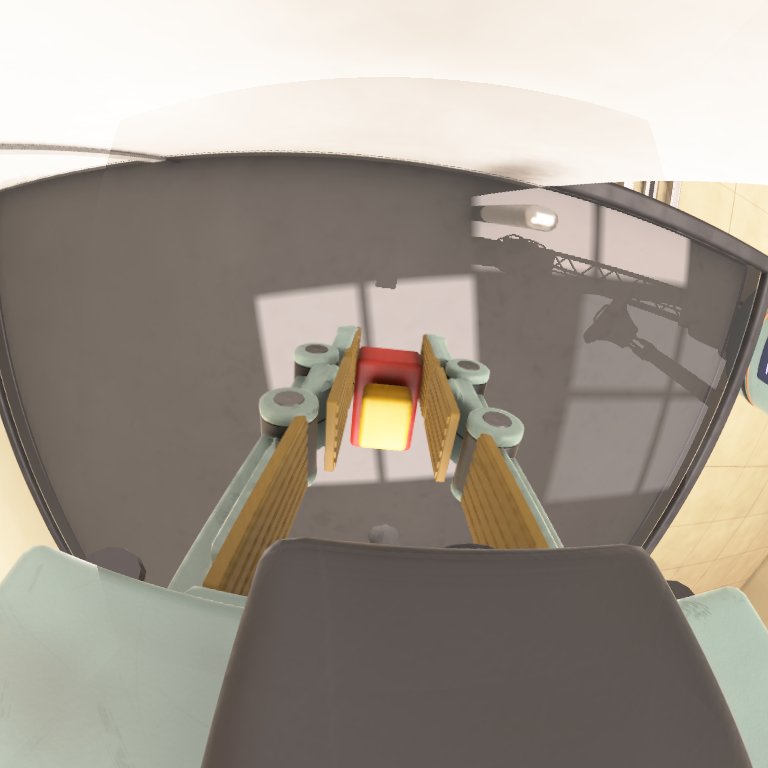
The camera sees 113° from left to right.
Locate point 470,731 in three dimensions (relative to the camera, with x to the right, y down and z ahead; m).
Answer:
(0.004, 0.017, 0.013)

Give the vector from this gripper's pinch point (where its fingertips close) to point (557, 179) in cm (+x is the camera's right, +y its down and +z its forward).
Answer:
(16.0, -18.6, 10.2)

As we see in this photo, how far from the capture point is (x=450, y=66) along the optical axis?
0.109 meters

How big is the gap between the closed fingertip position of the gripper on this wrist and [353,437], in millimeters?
47

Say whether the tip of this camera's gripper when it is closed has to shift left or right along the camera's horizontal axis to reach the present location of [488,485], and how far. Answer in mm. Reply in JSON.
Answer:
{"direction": "right", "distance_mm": 29}

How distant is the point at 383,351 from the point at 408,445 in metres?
0.057

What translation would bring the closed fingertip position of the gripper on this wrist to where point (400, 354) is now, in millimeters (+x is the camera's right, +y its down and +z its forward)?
(6, -11, 13)

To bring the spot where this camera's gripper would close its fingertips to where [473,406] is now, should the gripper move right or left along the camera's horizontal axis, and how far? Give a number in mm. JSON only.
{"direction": "right", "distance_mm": 32}

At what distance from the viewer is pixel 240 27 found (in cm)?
8.0

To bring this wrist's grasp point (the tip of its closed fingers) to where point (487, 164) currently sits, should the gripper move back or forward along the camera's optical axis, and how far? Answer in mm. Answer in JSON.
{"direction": "forward", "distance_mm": 112}

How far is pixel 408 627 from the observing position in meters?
0.019

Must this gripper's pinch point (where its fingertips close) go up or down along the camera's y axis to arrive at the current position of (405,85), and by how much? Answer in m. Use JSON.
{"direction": "up", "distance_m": 0.126}

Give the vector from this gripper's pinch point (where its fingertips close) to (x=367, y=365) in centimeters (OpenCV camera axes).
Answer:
(-1.1, -0.4, 0.1)

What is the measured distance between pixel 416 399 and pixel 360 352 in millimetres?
40

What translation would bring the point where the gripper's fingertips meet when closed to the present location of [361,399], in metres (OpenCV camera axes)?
(-0.015, 0.014, 0.009)

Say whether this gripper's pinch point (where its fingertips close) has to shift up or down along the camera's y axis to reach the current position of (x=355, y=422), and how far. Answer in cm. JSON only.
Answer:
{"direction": "down", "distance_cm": 2.8}

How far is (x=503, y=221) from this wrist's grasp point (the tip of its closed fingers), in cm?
21.8

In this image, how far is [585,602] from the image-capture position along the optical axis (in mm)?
20

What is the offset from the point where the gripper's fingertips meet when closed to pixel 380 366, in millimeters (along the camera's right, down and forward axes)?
(-5, -3, 1)

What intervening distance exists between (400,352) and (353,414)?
0.044 m
